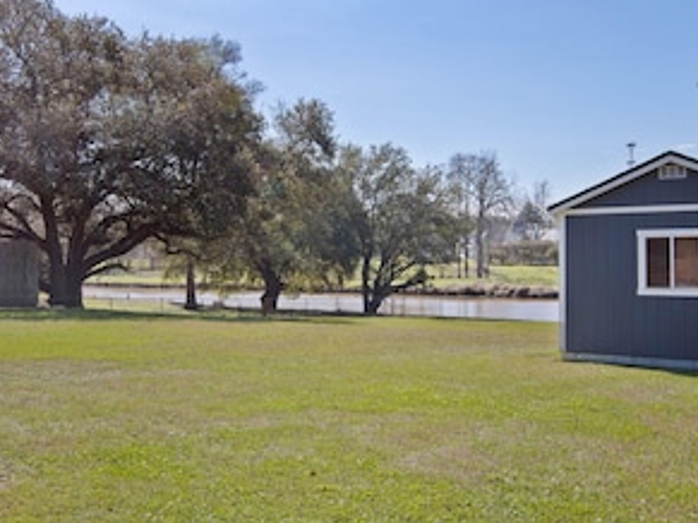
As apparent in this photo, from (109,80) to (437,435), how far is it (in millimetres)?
18201

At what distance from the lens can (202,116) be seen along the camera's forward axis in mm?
22132

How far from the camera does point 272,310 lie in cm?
2673

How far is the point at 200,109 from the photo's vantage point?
22127 mm

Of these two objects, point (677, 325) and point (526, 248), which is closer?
point (677, 325)

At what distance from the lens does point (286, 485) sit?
489 centimetres

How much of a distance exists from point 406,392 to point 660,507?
4.12m

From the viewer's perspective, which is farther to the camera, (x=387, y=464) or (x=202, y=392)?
(x=202, y=392)

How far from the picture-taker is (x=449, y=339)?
15828 millimetres

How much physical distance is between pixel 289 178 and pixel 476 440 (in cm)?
2113

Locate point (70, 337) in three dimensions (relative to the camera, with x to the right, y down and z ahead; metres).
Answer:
(-4.68, 1.27, 13.80)

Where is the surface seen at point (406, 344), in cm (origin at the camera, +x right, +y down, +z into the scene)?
(97, 142, 1448)

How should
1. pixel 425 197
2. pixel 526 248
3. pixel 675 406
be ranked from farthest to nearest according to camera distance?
pixel 526 248, pixel 425 197, pixel 675 406

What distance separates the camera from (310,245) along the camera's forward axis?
27420mm

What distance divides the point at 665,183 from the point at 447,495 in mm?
8043

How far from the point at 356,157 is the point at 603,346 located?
17.6 m

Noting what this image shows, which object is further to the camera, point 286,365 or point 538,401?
point 286,365

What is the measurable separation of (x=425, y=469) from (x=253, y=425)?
5.85ft

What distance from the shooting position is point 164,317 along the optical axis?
19747 millimetres

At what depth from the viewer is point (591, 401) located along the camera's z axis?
27.4ft

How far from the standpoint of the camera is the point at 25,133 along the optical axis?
20628 millimetres

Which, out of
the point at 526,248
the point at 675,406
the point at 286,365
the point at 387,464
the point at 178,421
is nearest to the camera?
the point at 387,464

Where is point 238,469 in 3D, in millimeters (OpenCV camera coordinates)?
(-703, 1310, 5263)
